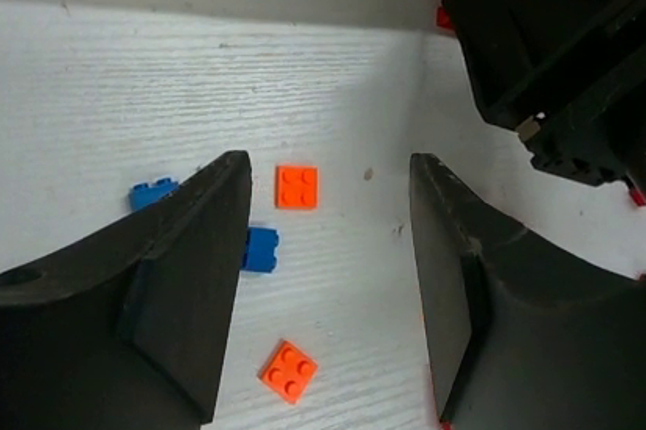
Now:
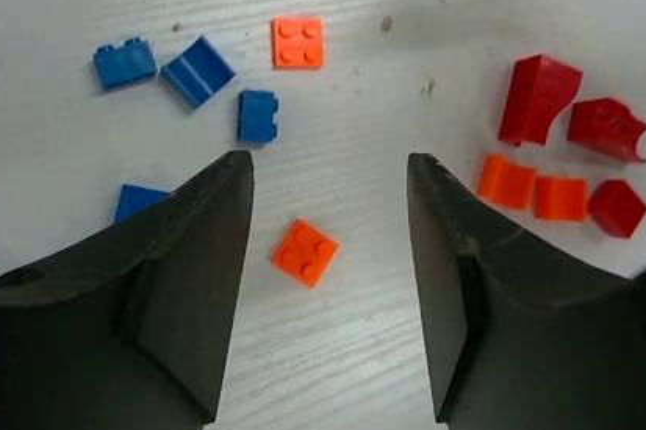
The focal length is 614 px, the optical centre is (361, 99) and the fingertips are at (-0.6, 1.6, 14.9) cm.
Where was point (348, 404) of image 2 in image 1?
out of view
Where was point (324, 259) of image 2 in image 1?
[305, 378]
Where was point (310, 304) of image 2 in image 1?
[290, 418]
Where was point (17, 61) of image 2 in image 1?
[66, 192]
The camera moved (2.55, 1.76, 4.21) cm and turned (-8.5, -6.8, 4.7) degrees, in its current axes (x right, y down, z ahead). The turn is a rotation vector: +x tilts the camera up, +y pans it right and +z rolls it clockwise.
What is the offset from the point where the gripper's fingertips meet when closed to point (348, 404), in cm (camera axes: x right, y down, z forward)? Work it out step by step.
In image 1: out of view, so can't triangulate
Estimated depth ≈ 19.3 cm
Right of the camera = (x - centre x) × depth / focal length = (348 - 361) × 19.3 / 614 = -0.4 cm
Down from the camera = (y - centre y) × depth / focal length = (404 - 99) × 19.3 / 614 = 9.6 cm
Offset = (right, down, depth) - fingertips = (-0.4, 9.6, 19.3) - (-0.6, 1.6, 14.9) = (0.2, 8.0, 4.4) cm
Would closing now pinch that exact spot? no
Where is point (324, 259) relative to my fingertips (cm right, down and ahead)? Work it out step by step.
In image 1: (305, 378)
Lens distortion: small
Corrected for the turn = (305, 378) rotated by (8.5, 6.8, -4.7) degrees = (397, 274)
Shift in x = 397 - 324 = 73 px
Pixels from centre = 397 - 361 = 36 px
Depth = (focal length × move right - pixels from centre × move ahead) / shift = (614 × 2.55 - 36 × 4.21) / 73 = (1565.7 - 151.56) / 73 = 1414.14 / 73 = 19.4 cm
Right of the camera = (x - centre x) × depth / focal length = (324 - 361) × 19.4 / 614 = -1.2 cm
Down from the camera = (y - centre y) × depth / focal length = (259 - 99) × 19.4 / 614 = 5.1 cm
Offset = (right, down, depth) - fingertips = (-1.2, 5.1, 19.4) - (-0.6, 1.6, 14.9) = (-0.6, 3.5, 4.5) cm
Would closing now pinch that exact spot? no
